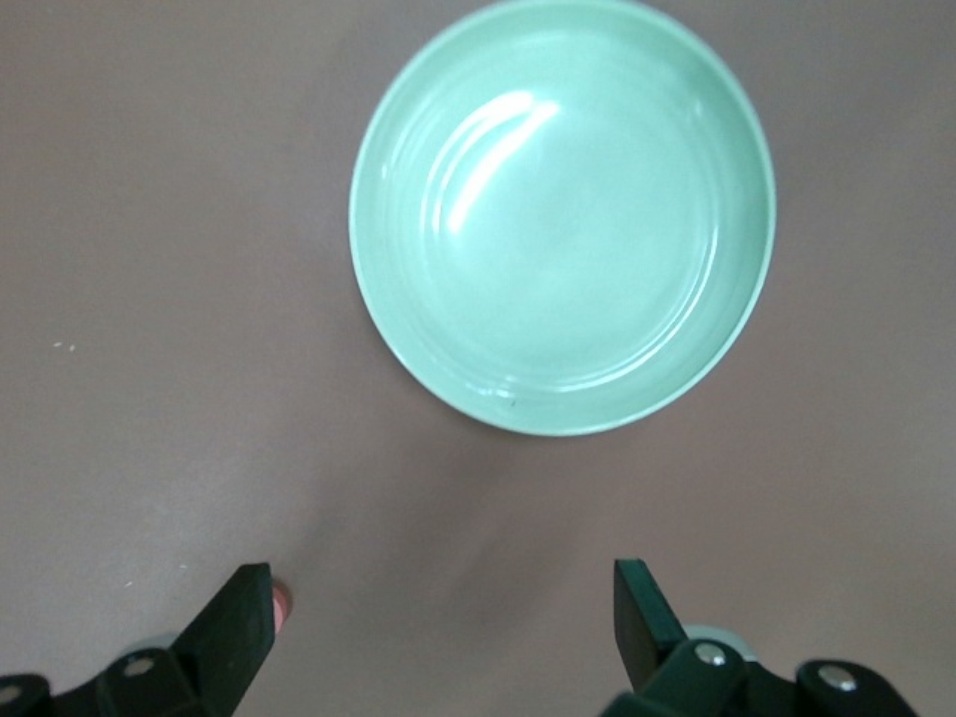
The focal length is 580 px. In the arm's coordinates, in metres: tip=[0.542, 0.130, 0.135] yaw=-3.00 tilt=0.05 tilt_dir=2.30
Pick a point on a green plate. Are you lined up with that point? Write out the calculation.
Green plate: pixel (562, 209)
Spot straight below the gripper: (451, 433)
Error right in the image ≈ 0.058 m
Error up in the image ≈ 0.114 m
Image right, in the arm's axes = (cos(yaw), sin(yaw)) = (cos(-3.00), sin(-3.00)) = (-0.990, -0.141)
Image up, in the arm's axes = (-sin(yaw), cos(yaw)) = (0.141, -0.990)
Move = error right * image right + error up * image up = 0.058 * (-0.990, -0.141) + 0.114 * (0.141, -0.990) = (-0.041, -0.121) m
Target = tip + move = (0.542, 0.130) + (-0.041, -0.121) = (0.501, 0.009) m
Length of the move = sqrt((-0.041)^2 + (-0.121)^2) = 0.128 m
Lined up (within 0.02 m)? 0.128 >= 0.02, so no
